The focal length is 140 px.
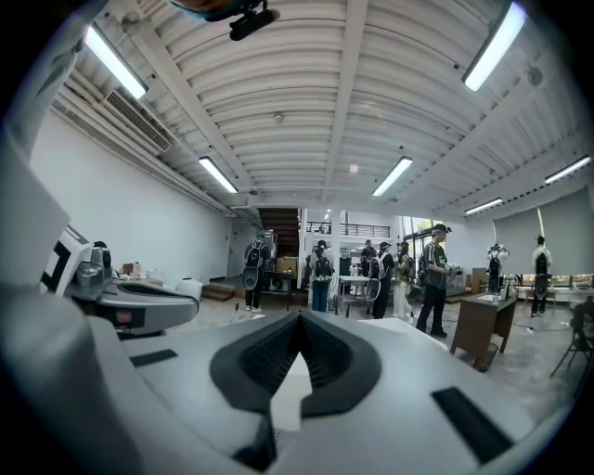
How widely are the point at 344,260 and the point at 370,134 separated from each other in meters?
2.99

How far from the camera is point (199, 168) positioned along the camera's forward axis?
2.36 m

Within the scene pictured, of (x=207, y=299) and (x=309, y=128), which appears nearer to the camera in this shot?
(x=309, y=128)

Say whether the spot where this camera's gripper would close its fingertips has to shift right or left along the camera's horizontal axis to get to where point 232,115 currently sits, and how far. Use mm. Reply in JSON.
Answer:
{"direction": "left", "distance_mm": 861}

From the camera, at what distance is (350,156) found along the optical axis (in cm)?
210.6

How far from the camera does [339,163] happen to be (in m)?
2.33

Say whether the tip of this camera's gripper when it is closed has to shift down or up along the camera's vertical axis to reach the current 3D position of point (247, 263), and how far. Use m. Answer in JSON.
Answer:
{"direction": "down", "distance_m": 0.428}

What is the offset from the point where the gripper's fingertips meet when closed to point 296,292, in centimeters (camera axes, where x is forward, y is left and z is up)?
(335.0, 9.0, -130.1)

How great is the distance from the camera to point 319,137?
1.78 meters

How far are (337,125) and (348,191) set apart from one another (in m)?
2.08

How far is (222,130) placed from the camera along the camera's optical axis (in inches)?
61.44

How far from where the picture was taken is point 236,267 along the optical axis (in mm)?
5249

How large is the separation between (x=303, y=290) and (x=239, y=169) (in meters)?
3.21

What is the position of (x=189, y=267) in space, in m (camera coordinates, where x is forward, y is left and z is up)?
(2.984, 2.790, -0.708)

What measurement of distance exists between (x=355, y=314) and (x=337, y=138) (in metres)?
3.38

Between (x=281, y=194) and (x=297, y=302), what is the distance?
288.4 centimetres

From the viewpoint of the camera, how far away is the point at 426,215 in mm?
3587

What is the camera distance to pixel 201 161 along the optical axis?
1.73 m

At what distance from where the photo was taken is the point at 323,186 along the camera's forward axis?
118.19 inches

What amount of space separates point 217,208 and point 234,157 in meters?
2.14

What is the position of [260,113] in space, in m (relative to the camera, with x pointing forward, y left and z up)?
(1.372, 0.499, 1.575)

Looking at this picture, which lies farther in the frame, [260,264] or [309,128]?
[260,264]

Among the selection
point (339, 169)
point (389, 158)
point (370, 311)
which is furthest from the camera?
point (370, 311)

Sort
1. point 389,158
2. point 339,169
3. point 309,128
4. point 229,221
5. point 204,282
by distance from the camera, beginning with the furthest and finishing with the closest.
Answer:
point 229,221
point 204,282
point 339,169
point 389,158
point 309,128

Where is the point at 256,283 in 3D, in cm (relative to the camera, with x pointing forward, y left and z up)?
(260.1, 84.8, -85.1)

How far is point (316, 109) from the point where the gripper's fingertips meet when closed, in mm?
2035

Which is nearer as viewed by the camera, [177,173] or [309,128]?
[309,128]
